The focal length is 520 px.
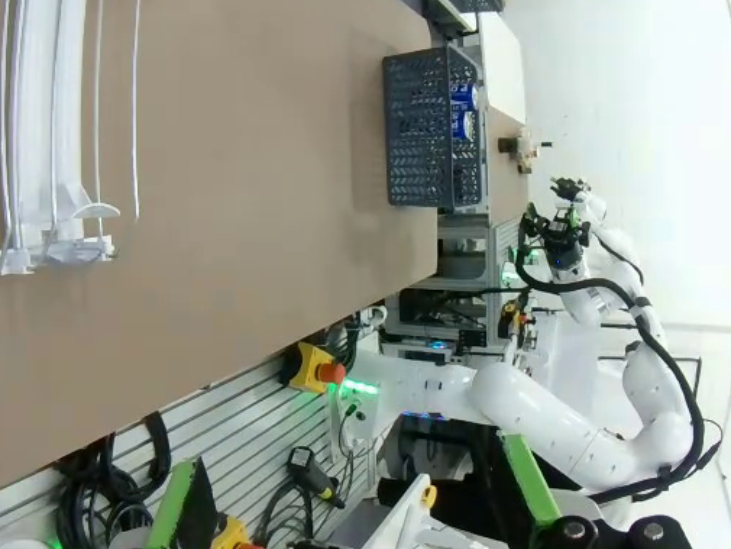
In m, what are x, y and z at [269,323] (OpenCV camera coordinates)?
(-0.119, 0.061, 0.641)

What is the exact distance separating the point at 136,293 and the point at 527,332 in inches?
121.90

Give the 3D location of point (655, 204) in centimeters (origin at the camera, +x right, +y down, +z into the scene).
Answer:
(240.7, -61.2, 388.8)

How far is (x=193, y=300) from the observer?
0.517 m

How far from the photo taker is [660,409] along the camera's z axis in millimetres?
894

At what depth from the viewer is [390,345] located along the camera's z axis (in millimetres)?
3309

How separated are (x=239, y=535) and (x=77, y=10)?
71.6 centimetres

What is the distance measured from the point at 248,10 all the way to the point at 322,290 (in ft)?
1.308

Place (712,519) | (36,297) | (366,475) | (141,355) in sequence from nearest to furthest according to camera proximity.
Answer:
(36,297) → (141,355) → (366,475) → (712,519)

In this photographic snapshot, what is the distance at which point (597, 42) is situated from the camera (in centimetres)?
395.7

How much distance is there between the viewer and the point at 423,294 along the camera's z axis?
10.958 feet

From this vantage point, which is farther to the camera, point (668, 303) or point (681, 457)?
point (668, 303)

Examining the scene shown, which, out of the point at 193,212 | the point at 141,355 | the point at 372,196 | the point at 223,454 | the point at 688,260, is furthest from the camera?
the point at 688,260

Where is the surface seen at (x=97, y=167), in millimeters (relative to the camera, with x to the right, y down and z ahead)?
(-226, -95, 399)

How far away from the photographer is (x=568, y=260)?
42.04 inches

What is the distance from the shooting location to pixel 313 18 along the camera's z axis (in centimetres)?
70.0

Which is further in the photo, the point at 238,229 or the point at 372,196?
the point at 372,196

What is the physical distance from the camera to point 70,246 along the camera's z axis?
36.4 cm

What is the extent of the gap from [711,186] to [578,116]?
128.4cm

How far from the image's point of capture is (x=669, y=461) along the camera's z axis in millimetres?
790

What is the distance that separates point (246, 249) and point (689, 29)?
15.048ft

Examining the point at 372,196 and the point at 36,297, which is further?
the point at 372,196

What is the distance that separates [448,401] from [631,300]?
1.527 feet
